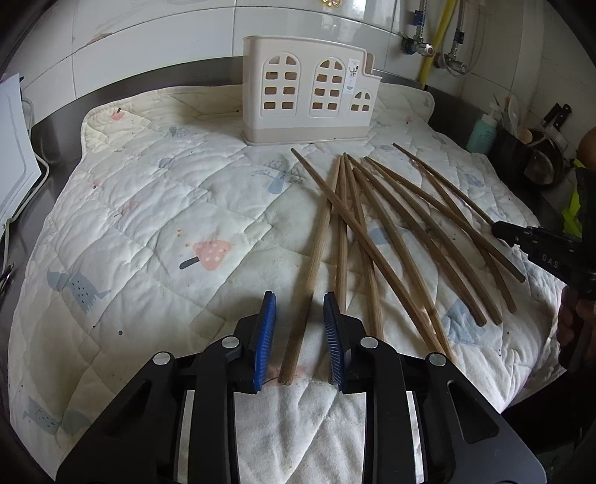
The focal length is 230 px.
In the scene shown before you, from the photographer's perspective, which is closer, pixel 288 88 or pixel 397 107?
pixel 288 88

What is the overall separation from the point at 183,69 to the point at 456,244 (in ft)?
1.521

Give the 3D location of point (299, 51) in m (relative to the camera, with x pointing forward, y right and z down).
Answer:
(0.194, -0.001, -0.213)

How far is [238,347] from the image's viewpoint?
70mm

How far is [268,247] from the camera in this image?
16.0 centimetres

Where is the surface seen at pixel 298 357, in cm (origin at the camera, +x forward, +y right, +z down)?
(11.1, -0.1, 6.2)

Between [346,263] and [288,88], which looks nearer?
[346,263]

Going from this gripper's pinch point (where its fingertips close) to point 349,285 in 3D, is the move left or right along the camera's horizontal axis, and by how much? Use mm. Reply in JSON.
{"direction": "right", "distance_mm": 33}

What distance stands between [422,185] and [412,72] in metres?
0.408

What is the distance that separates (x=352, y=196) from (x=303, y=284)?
10.7 centimetres

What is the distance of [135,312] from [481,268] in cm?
27.9

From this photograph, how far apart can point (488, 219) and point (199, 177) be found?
341 mm

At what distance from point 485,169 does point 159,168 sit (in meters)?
0.556

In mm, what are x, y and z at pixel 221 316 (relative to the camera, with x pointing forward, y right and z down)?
(122, -45, 44)

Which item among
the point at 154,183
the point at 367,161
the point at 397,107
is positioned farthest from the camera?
the point at 397,107

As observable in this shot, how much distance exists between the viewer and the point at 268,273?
0.146 metres

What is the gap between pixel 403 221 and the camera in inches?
7.66

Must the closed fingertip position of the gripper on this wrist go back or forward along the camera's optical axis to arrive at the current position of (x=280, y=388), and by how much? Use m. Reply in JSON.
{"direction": "back", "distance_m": 0.032}

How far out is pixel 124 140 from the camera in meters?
0.279

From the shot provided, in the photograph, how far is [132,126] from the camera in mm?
285

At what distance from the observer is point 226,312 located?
0.406 ft

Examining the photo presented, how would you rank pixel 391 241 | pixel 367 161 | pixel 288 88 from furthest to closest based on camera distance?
pixel 367 161 > pixel 288 88 > pixel 391 241

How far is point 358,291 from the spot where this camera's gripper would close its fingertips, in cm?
4.0

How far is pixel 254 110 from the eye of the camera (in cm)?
24.0

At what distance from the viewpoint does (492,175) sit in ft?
1.088

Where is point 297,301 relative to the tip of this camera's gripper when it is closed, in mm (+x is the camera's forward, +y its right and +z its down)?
(4, -1, 1)

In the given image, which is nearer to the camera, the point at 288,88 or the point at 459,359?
the point at 459,359
